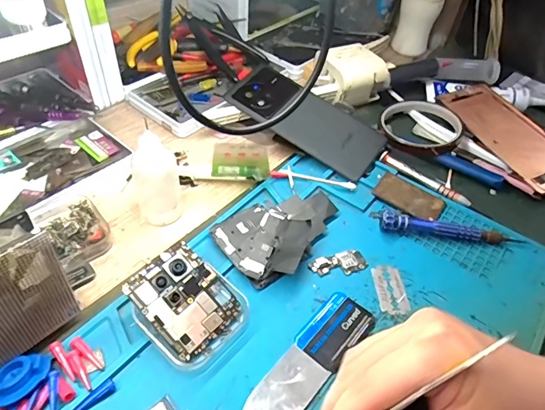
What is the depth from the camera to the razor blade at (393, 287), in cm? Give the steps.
Edges: (384, 265), (397, 315)
Actual size across the view ≈ 3.9 cm
Apparent size = √((397 - 384)² + (315 - 265)²) = 52 px
Focal length ≈ 420 px
Distance from the camera = focal length × actual size / apparent size = 420 × 3.9 / 52 = 31.5 cm
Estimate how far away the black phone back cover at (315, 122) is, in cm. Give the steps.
Edges: (242, 80), (373, 162)
Actual size across the view ≈ 15.8 cm
Apparent size = √((373 - 242)² + (162 - 80)²) = 155 px
Distance from the camera = focal length × actual size / apparent size = 420 × 15.8 / 155 = 42.8 cm
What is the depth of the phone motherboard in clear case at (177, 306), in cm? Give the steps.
Edges: (145, 265), (226, 346)
Actual size across the view ≈ 7.7 cm
Apparent size = √((226 - 145)² + (346 - 265)²) = 115 px
Distance from the camera = focal length × actual size / apparent size = 420 × 7.7 / 115 = 28.1 cm
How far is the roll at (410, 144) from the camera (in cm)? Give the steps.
Edges: (379, 116), (459, 141)
Actual size across the view ≈ 9.0 cm
Apparent size = √((459 - 379)² + (141 - 116)²) = 84 px
Distance from the camera = focal length × actual size / apparent size = 420 × 9.0 / 84 = 45.0 cm
